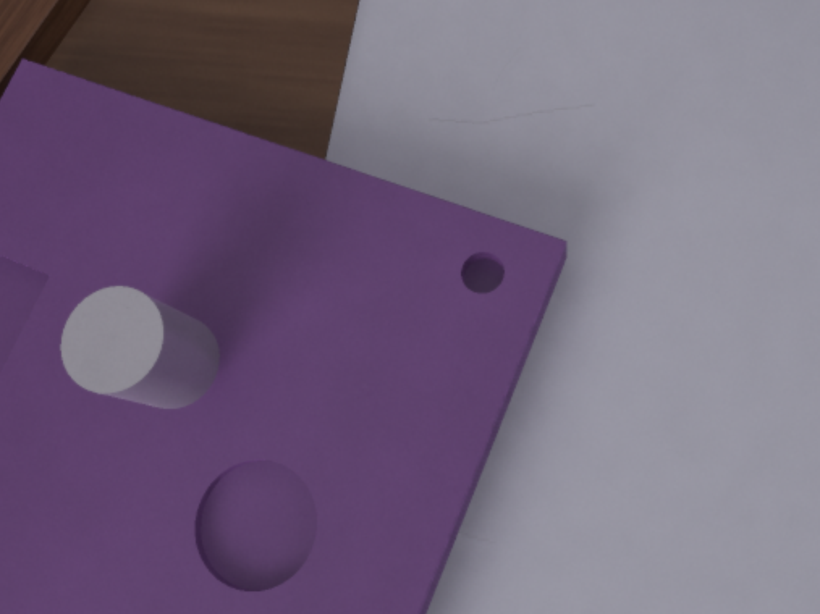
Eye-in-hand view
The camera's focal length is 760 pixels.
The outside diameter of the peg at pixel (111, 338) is 2.8 centimetres.
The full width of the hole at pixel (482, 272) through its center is 1.3 centimetres.
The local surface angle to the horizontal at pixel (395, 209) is 0°.
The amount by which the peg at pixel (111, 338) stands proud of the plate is 3.3 centimetres.
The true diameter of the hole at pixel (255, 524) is 3.6 centimetres.
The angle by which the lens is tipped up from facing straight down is 18°.
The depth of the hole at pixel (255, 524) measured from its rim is 0.4 centimetres.
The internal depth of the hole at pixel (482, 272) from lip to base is 0.6 centimetres.
